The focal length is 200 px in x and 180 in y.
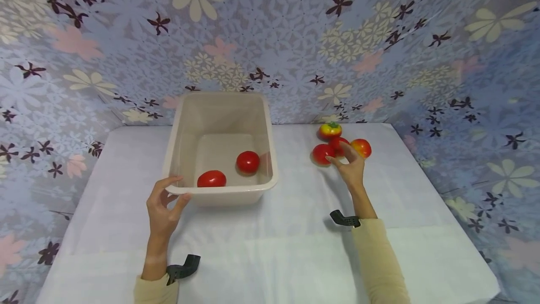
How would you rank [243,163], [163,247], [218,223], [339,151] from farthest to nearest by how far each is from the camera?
[339,151] → [243,163] → [218,223] → [163,247]

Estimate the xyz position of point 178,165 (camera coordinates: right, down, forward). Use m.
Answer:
(-0.190, 0.035, 0.452)

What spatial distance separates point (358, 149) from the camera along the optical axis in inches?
24.56

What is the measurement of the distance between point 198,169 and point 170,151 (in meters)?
0.182

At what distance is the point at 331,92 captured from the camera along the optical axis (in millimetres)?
582

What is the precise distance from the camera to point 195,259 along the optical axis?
410 mm

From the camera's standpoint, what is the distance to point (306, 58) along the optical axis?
449 mm

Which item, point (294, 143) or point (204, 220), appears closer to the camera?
point (204, 220)

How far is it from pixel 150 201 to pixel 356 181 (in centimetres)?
45.4

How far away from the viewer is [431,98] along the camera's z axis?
624 millimetres

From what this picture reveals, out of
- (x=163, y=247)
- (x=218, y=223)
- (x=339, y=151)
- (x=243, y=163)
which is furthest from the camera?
(x=339, y=151)

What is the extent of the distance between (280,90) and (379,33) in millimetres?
252

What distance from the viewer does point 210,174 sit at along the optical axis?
0.543m

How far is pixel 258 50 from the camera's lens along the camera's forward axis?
433 millimetres

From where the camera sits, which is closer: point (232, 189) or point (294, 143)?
point (232, 189)

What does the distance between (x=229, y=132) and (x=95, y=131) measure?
39.6 centimetres

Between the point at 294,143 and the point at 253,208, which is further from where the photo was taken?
the point at 294,143

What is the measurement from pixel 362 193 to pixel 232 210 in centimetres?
32.1

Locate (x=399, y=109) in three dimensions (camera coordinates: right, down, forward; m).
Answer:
(0.476, -0.165, 0.716)

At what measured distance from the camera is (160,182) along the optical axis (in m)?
0.371

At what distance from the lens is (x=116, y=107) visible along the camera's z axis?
0.591 metres

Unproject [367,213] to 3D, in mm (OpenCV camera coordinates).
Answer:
(234, 154, 461)

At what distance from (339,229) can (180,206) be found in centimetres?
40.3
